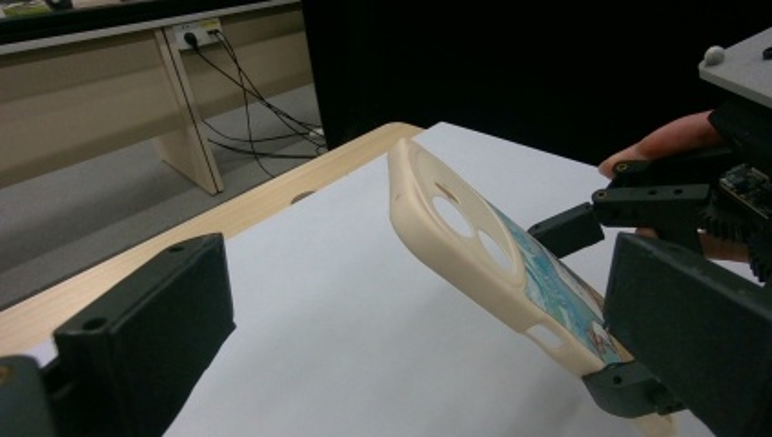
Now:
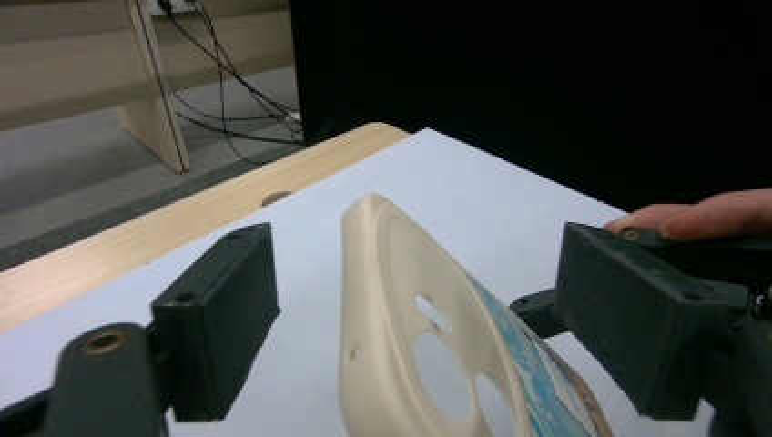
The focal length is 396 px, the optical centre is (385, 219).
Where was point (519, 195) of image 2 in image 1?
[533, 173]
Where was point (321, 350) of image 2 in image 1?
[352, 320]
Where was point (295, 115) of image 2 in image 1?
[319, 130]
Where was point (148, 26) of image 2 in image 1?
[177, 61]
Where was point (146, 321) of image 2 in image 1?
hidden
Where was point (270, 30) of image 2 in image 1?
[287, 52]
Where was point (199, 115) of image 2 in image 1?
[228, 140]
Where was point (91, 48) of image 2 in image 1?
[129, 86]
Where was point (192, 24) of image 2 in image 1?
[216, 54]
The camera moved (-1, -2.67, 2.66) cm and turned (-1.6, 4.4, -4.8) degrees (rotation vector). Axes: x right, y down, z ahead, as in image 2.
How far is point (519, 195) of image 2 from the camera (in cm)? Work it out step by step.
In image 1: (533, 173)
Lens distortion: small
With the camera's turn undone = (533, 173) rotated by (1.6, -4.4, 4.8) degrees = (503, 174)
Disparity in y = 174 − 195 = -21 px
Pixels from centre = 174 − 219 = -45 px
Depth = (focal length × move down − pixels from centre × move ahead) / disparity = (396 × (-2.67) − (-45) × 2.66) / (-21) = (-1057.32 − (-119.7)) / (-21) = -937.62 / (-21) = 44.6 cm
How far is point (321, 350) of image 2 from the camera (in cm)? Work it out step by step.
In image 1: (352, 320)
Lens distortion: small
With the camera's turn undone = (352, 320) rotated by (1.6, -4.4, 4.8) degrees = (314, 305)
Disparity in y = 305 − 350 = -45 px
Pixels from centre = 305 − 219 = 86 px
Depth = (focal length × move down − pixels from centre × move ahead) / disparity = (396 × (-2.67) − 86 × 2.66) / (-45) = (-1057.32 − 228.76) / (-45) = -1286.08 / (-45) = 28.6 cm
